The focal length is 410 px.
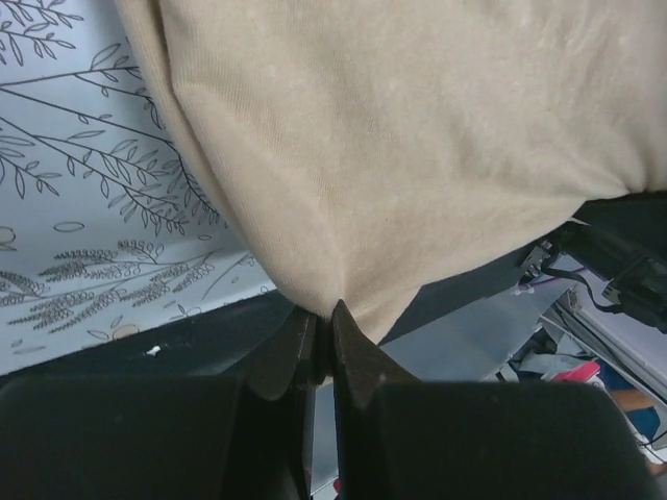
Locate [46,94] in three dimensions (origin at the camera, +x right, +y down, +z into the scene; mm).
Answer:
(-68, -39, 99)

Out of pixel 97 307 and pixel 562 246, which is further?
pixel 562 246

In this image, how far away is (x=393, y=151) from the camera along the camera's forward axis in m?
0.146

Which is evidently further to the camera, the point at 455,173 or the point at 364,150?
the point at 455,173

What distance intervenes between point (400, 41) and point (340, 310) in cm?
8.7

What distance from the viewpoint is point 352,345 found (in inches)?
3.72

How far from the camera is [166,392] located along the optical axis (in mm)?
33

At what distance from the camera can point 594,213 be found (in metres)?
0.223

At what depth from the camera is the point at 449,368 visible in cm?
60.4

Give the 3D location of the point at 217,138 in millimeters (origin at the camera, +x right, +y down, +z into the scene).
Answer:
(-29, -31, 110)

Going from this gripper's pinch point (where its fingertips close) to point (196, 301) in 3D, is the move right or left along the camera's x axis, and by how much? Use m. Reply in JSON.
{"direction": "left", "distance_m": 0.056}

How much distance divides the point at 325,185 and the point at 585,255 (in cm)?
41.1

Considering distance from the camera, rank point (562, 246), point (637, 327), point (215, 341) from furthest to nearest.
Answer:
1. point (637, 327)
2. point (562, 246)
3. point (215, 341)

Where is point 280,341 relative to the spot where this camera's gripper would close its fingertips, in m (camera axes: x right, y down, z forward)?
(-0.009, 0.003, -0.052)

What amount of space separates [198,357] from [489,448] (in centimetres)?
20.4

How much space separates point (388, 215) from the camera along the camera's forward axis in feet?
0.508

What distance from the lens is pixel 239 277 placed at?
188 mm

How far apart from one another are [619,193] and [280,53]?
199 mm

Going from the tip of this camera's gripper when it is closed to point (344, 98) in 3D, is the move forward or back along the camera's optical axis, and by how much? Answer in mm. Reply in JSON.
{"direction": "back", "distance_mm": 21}

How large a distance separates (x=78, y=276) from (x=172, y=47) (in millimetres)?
84

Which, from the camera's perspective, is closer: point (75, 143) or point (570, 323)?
point (75, 143)

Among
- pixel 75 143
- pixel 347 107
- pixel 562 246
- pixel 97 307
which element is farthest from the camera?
pixel 562 246

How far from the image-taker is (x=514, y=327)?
68.5cm

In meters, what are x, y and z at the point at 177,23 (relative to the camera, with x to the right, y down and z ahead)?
(-0.036, -0.056, 0.098)

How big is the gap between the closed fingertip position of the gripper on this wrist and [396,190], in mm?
51

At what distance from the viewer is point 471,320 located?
487 mm

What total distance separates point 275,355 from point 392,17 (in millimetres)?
106
